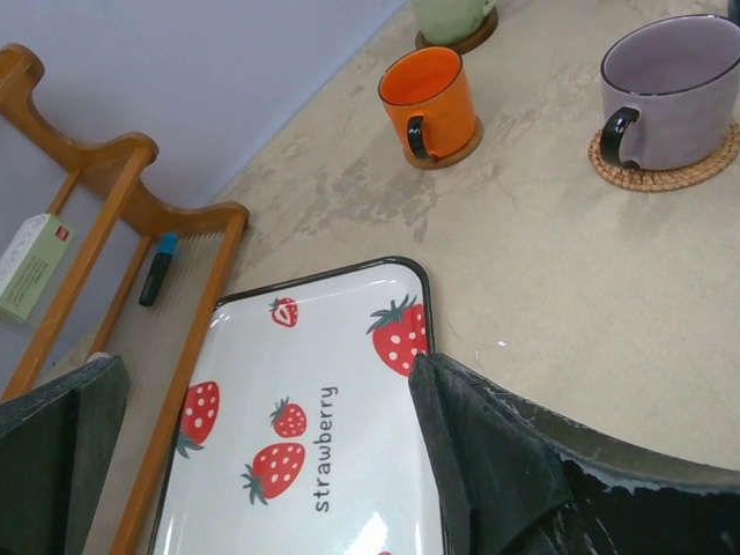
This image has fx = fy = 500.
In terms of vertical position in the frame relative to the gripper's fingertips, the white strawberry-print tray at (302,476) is further down.
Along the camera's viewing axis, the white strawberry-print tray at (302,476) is 42.1 cm out.
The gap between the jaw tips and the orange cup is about 42.6 cm.
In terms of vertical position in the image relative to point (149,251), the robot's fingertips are further down.
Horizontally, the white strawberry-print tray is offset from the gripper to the right.
